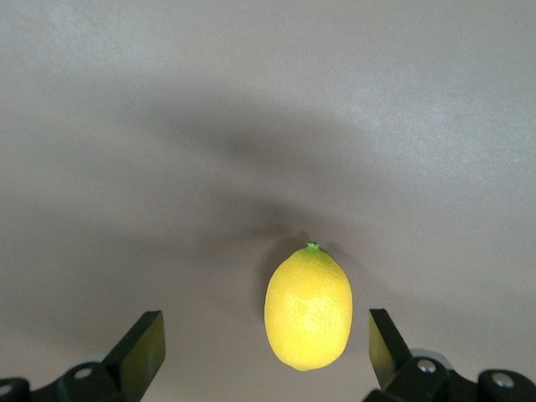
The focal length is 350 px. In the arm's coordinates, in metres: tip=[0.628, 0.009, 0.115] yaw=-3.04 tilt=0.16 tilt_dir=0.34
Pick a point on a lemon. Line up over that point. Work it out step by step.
Lemon: pixel (308, 294)
Going straight down, the gripper lands at: (288, 262)
Gap right in the image: about 0.015 m
Gap up in the image: about -0.013 m
Image right, in the arm's axes = (cos(yaw), sin(yaw)) = (cos(-3.04), sin(-3.04)) = (-0.995, -0.101)
Image up, in the arm's axes = (-sin(yaw), cos(yaw)) = (0.101, -0.995)
Move = gap right * image right + gap up * image up = 0.015 * (-0.995, -0.101) + (-0.013) * (0.101, -0.995) = (-0.016, 0.011) m
New position = tip + move = (0.628, 0.009) + (-0.016, 0.011) = (0.612, 0.020) m
Distance to move = sqrt((-0.016)^2 + 0.011^2) = 0.019 m
Lined up before moving (within 0.02 m)? 0.019 < 0.02, so yes
